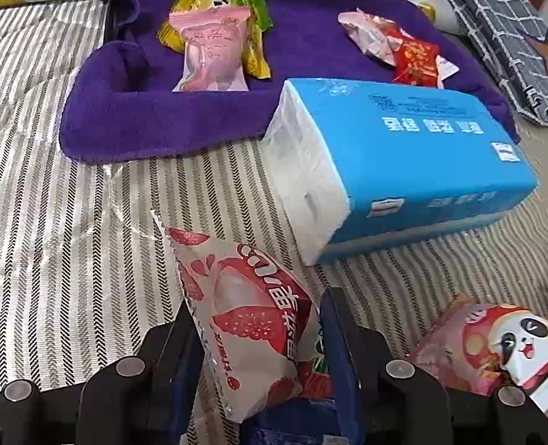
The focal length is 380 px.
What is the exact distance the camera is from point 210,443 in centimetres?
13.6

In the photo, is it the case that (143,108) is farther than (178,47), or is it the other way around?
(178,47)

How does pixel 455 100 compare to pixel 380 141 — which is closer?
pixel 380 141

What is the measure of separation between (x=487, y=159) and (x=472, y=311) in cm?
8.9

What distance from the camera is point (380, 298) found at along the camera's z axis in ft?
0.625

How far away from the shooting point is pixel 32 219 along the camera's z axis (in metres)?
0.169

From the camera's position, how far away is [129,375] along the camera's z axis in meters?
0.072

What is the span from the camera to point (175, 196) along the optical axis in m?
0.199

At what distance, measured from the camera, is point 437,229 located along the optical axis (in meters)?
0.208

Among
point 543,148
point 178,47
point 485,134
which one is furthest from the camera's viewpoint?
point 543,148

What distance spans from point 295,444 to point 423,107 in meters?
0.183

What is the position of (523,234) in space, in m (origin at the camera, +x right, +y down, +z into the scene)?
(0.198, 0.013, 0.254)

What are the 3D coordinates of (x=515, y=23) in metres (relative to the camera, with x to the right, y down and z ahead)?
(0.401, -0.319, 0.466)

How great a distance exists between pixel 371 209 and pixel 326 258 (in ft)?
0.140

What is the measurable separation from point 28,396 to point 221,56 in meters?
0.214

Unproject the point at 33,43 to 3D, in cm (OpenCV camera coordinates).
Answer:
(-20.2, -14.8, 24.5)

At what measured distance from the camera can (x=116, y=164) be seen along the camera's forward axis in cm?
20.1

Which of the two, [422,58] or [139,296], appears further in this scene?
[422,58]

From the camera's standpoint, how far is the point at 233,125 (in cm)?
21.1

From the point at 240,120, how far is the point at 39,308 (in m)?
0.147

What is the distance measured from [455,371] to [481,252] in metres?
0.115

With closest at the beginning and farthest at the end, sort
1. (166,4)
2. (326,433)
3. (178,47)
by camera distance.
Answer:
(326,433)
(178,47)
(166,4)

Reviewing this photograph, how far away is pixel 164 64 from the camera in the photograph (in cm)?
25.3
